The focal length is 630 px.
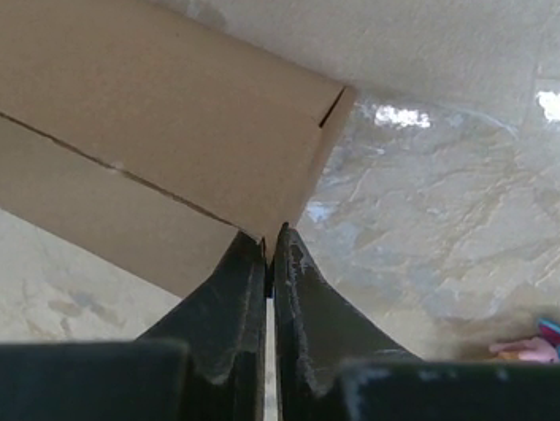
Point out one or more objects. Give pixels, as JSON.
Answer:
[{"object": "box", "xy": [72, 92]}]

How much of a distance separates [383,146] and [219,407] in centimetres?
20.6

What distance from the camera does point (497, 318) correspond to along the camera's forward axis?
263mm

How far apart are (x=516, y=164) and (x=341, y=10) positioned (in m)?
0.09

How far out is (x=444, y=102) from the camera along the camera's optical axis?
230 mm

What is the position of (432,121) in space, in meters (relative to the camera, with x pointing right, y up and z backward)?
(0.057, 0.034, -0.234)

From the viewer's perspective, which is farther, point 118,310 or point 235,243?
point 118,310

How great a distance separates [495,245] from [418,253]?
0.03 meters

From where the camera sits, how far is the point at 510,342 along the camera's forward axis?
0.872ft

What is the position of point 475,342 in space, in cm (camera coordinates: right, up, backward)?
(8.3, -5.6, -27.1)

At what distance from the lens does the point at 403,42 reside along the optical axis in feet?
0.74

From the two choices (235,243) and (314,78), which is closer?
(235,243)

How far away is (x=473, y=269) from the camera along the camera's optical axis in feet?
0.84

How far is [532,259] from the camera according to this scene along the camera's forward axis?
248 mm

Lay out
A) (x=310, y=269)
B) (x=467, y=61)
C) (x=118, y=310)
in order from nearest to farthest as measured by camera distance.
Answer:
(x=310, y=269) < (x=467, y=61) < (x=118, y=310)

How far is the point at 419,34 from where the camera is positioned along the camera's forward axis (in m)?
0.22

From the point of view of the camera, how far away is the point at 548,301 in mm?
254

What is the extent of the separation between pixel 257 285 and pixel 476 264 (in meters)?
0.17
